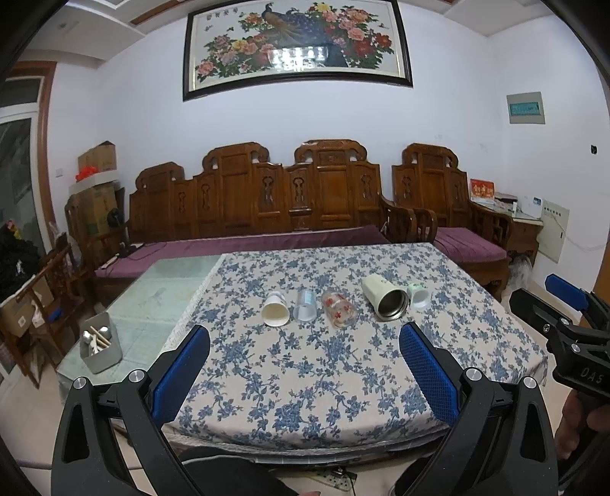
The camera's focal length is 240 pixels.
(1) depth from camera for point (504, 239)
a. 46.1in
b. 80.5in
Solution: a
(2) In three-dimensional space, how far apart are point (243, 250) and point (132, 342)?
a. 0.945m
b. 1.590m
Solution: a
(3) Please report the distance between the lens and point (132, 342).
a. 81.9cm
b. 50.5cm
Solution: b
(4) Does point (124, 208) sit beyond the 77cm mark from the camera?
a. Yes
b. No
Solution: a
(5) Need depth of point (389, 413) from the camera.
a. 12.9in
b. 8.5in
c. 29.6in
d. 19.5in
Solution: a
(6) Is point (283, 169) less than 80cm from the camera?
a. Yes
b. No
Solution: b
